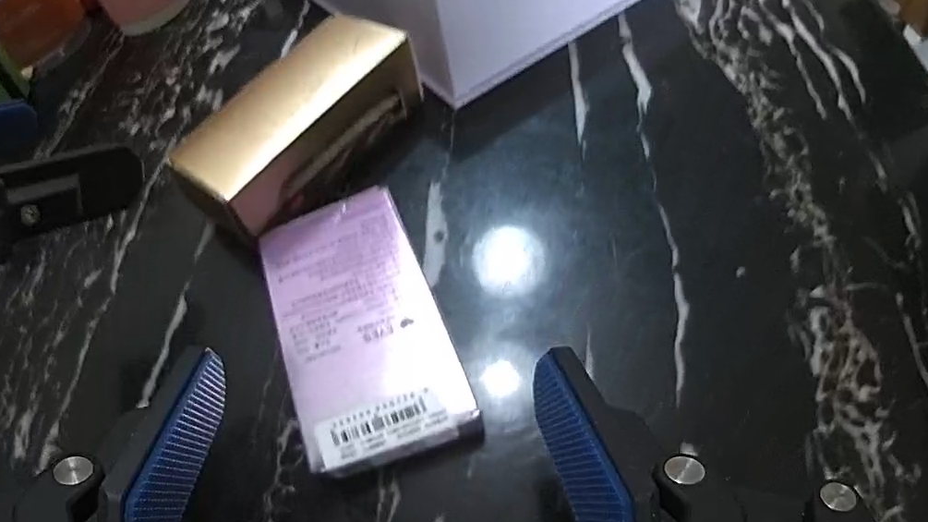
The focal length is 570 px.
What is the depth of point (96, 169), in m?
0.135
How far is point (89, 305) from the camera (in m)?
0.222
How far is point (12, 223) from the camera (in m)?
0.110
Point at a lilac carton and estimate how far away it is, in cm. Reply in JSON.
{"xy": [378, 378], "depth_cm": 15.8}
